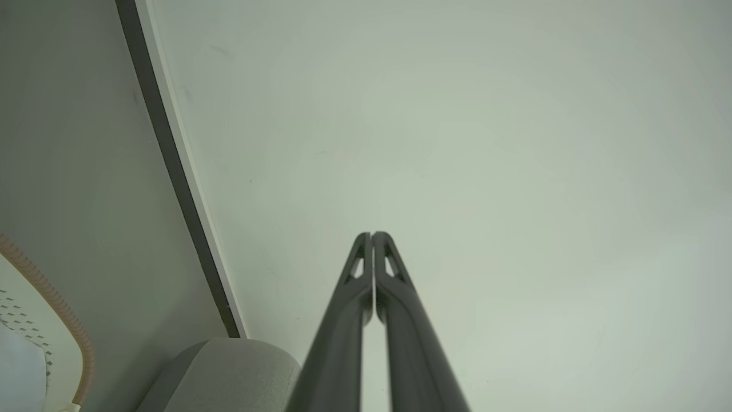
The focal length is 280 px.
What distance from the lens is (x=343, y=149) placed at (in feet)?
2.062

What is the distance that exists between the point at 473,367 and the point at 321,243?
0.735 meters

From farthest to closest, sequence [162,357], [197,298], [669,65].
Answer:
1. [197,298]
2. [162,357]
3. [669,65]

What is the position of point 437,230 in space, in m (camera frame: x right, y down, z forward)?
(0.185, 0.030, 0.724)

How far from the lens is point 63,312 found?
0.305 m

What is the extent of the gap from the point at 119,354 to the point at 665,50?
4.056 ft

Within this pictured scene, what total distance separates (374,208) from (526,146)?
1.216 ft

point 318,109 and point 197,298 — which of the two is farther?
point 197,298

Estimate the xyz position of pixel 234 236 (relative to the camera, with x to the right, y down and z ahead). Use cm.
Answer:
(-35.8, 4.7, 75.3)

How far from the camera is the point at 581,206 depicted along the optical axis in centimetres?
67.1

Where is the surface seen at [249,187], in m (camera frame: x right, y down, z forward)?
(-0.287, -0.076, 0.681)

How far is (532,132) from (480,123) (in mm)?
118

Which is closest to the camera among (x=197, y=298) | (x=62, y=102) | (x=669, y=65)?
(x=62, y=102)

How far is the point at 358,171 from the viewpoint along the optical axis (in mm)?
654

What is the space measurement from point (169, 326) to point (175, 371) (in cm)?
12.5

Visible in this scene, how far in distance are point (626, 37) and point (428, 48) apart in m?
0.378

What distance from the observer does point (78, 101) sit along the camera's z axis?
0.445 meters

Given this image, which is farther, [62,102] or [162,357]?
[162,357]

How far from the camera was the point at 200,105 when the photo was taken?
590 millimetres

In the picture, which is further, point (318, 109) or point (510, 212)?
point (510, 212)

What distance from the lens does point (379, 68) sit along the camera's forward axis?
21.55 inches

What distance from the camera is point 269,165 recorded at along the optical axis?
0.652 meters

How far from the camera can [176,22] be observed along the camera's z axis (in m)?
0.515
